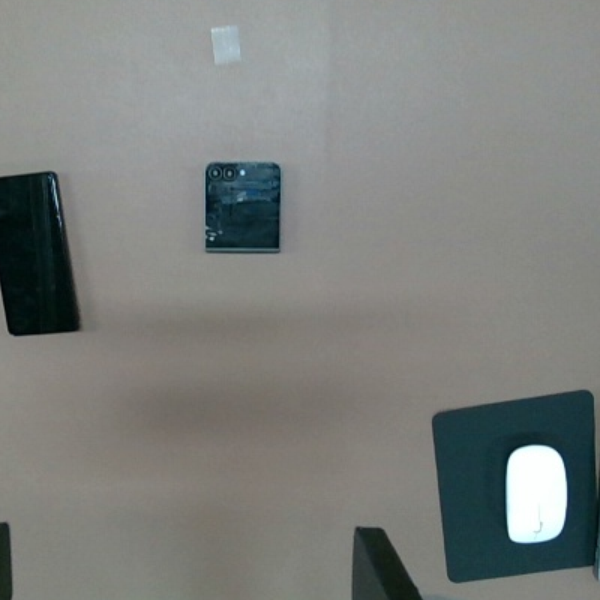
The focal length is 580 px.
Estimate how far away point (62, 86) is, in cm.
53.4
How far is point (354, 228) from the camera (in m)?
0.55
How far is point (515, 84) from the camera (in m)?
0.52
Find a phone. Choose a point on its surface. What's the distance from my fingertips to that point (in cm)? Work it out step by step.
Where the fingertips would meet: pixel (184, 540), depth ~ 16.4 cm
Phone: pixel (24, 207), depth ~ 55.4 cm
Ahead = object depth - fingertip depth = 55.4 - 16.4 = 39.0 cm
Right of the fingertips ~ -17.7 cm
Down from the fingertips ~ -17.0 cm
Distance = sqrt(ahead**2 + right**2 + down**2) = sqrt(39.0**2 + (-17.7)**2 + (-17.0)**2) = 46.1 cm
